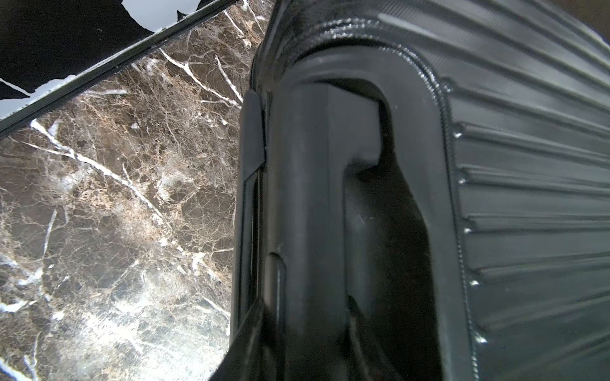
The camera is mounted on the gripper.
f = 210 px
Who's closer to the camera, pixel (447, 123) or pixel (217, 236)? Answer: pixel (447, 123)
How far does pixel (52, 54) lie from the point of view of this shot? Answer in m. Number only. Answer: 0.261
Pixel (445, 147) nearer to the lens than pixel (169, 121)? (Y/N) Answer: Y
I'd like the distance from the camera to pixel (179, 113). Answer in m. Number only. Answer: 0.287
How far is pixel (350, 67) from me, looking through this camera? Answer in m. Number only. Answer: 0.080
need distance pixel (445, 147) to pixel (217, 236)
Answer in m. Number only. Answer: 0.258
